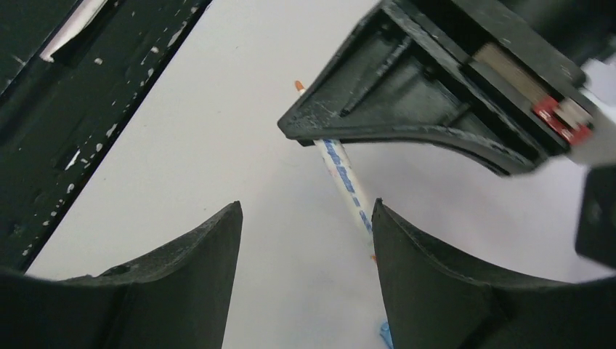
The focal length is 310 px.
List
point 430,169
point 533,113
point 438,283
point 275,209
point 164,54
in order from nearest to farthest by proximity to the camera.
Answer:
point 438,283, point 533,113, point 164,54, point 275,209, point 430,169

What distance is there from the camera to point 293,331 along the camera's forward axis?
11.88 inches

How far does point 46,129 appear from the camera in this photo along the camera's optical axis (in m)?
0.206

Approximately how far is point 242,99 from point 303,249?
0.494ft

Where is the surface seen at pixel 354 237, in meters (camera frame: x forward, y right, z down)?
(0.333, 0.047, 0.067)

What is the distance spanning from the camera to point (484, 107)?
0.426ft

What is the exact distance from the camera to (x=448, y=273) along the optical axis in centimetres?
7.3

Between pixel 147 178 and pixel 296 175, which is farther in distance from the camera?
pixel 296 175

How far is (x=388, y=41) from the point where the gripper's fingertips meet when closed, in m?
0.092

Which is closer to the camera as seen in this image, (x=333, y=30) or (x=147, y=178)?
(x=147, y=178)

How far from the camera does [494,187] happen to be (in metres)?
0.449

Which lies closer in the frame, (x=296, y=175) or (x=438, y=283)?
(x=438, y=283)

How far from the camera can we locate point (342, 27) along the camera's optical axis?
1.044 feet

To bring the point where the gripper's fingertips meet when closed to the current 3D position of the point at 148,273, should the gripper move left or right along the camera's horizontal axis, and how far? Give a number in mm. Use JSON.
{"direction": "left", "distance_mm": 35}

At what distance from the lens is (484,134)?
0.137 metres

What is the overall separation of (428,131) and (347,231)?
204mm

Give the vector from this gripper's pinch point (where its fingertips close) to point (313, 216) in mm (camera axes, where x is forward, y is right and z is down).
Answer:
(159, 4, 24)

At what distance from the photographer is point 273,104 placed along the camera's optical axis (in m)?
0.285

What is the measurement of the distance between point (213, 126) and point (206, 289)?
7.37 inches

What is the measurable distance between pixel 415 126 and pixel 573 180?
609 millimetres

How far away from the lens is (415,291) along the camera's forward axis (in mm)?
90

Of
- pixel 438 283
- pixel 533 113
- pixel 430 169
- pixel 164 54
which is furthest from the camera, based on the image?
pixel 430 169

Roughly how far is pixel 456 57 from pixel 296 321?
0.880ft

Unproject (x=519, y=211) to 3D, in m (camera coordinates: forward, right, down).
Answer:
(0.482, 0.324, 0.058)

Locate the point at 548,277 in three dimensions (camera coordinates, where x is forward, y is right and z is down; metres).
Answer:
(0.534, 0.410, 0.177)

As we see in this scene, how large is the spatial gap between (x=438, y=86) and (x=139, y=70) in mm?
209

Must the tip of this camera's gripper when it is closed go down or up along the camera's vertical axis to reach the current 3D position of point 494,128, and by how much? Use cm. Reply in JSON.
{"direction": "up", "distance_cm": 3.7}
